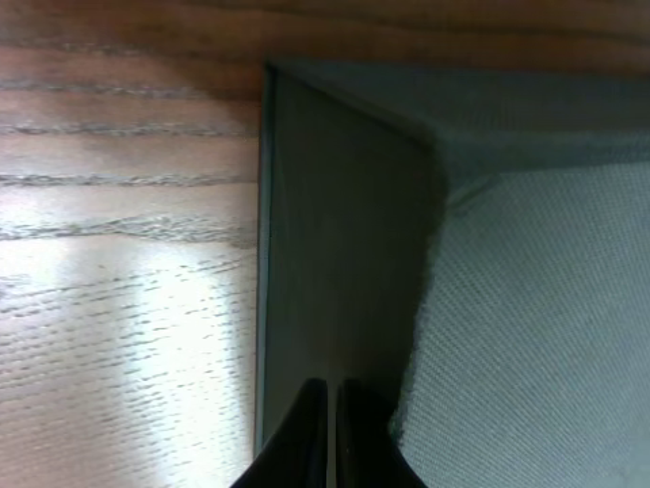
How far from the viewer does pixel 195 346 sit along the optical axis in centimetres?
15.8

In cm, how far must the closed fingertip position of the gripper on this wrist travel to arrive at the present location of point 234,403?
9.8

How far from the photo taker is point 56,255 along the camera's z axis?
123 millimetres

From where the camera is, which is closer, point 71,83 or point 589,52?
point 71,83

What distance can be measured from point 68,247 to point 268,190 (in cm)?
5.9

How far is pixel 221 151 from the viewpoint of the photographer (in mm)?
127

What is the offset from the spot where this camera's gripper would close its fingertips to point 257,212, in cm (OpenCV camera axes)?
(-2.1, -4.4, 4.6)

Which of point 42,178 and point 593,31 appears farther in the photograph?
point 593,31

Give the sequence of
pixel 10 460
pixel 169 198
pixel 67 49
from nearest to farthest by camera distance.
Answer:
pixel 67 49 < pixel 169 198 < pixel 10 460

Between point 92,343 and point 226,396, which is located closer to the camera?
point 92,343

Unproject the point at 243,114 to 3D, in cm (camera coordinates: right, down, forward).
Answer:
(-2.3, -3.7, 12.5)

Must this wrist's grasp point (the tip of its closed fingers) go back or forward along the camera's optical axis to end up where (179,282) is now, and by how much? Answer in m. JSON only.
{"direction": "forward", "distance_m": 0.048}

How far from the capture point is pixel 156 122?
0.383ft

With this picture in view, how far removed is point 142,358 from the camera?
151mm

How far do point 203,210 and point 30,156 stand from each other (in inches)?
1.80

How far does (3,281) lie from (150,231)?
4.1 centimetres

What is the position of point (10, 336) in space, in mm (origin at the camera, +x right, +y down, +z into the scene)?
(-93, 27, 129)

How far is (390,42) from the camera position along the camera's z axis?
13.1 cm

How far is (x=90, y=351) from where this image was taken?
5.60 inches

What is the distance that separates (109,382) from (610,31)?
0.221m

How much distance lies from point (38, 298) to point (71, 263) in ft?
0.048

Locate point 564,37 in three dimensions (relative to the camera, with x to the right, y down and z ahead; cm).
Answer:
(8.5, -7.4, 15.5)

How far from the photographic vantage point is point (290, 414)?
74 mm

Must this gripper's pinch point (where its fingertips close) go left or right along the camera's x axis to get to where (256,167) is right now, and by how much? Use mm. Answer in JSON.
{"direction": "left", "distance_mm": 21}

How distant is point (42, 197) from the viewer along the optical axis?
0.376 feet

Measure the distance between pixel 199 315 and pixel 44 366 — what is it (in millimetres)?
50

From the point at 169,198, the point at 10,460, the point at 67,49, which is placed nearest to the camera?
the point at 67,49
